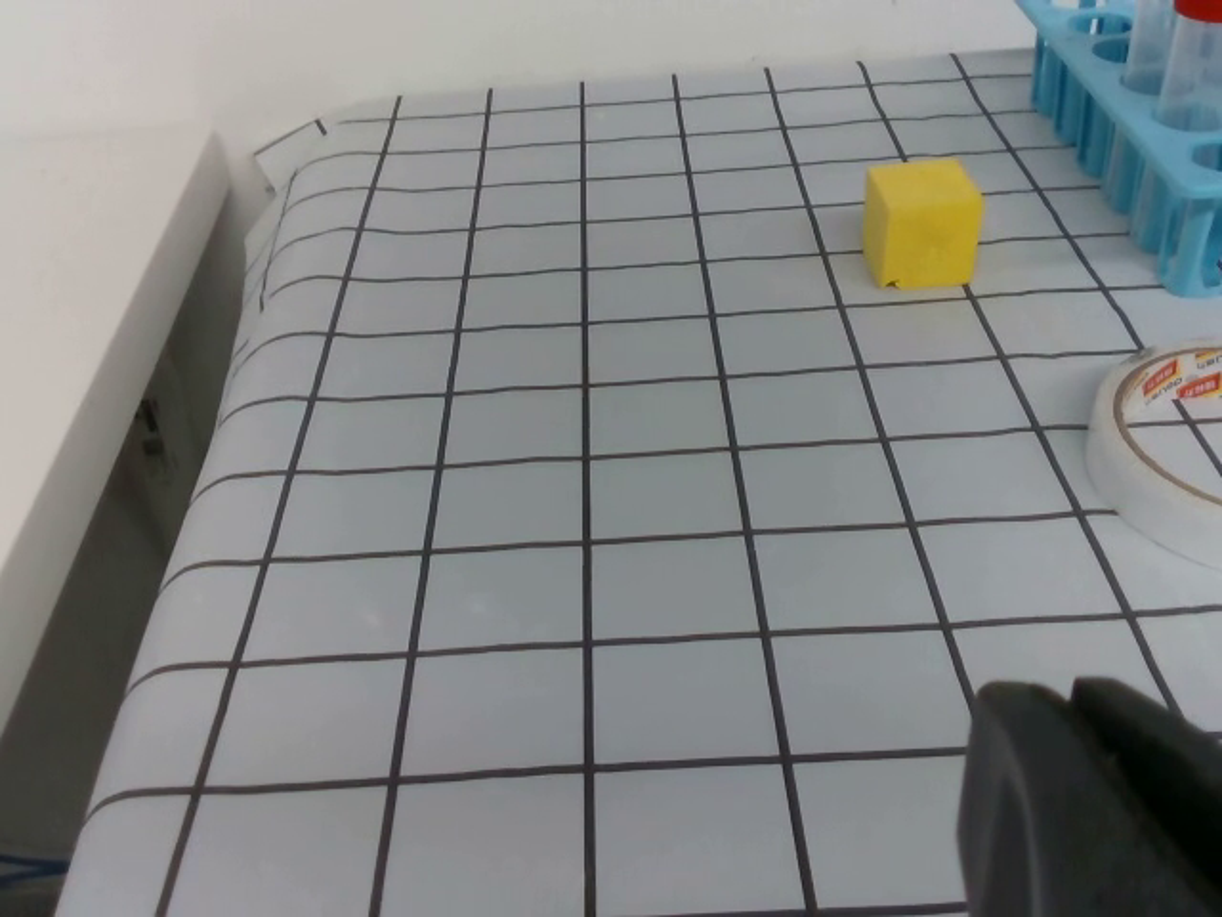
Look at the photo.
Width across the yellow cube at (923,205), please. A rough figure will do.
2 in.
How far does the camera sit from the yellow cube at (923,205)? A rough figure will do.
18 in.
